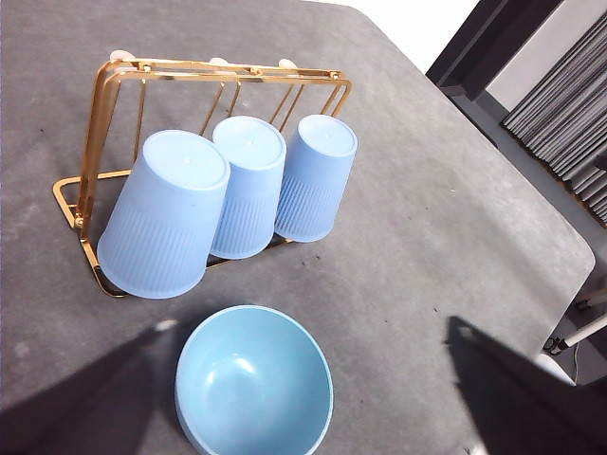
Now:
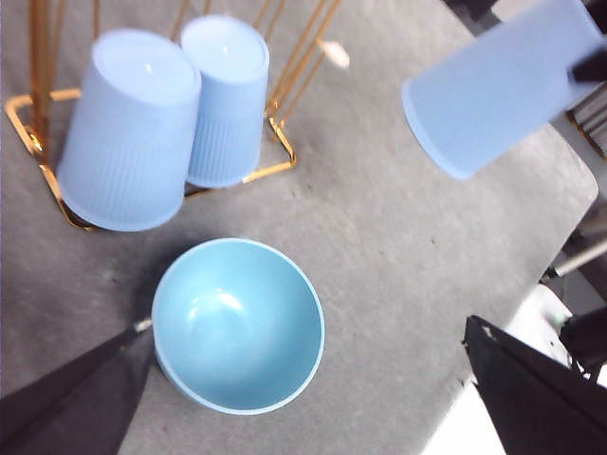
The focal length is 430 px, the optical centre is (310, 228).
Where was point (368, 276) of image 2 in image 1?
[374, 343]
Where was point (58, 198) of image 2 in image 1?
[94, 268]
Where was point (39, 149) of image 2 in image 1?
[80, 224]
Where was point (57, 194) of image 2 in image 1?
[93, 264]
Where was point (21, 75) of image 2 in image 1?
[67, 158]
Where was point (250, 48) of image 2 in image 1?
[270, 142]
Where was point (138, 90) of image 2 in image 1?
[180, 180]
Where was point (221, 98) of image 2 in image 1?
[245, 183]
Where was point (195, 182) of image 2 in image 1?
[218, 254]
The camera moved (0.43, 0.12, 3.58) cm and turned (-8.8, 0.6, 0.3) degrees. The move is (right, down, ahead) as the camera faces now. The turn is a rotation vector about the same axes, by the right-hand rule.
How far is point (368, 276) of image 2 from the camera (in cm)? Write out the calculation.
In image 1: (374, 343)
Lens distortion: small
Corrected for the turn = (374, 343) rotated by (8.8, -0.6, -0.3) degrees = (368, 274)
Parallax in y = 274 − 276 = -2 px, too small to triangulate
Estimated depth ≈ 43.6 cm
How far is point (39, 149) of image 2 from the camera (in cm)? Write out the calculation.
In image 1: (80, 224)
Lens distortion: small
Corrected for the turn = (80, 224) rotated by (8.8, -0.6, -0.3) degrees = (71, 158)
Parallax in x = 71 − 39 = 32 px
Pixels from centre = 71 − 310 = -239 px
Depth = (focal length × move right − pixels from centre × move ahead) ÷ parallax = (430 × 0.43 − (-239) × 3.58) ÷ 32 = (184.9 − (-855.62)) ÷ 32 = 1040.52 ÷ 32 = 32.5 cm
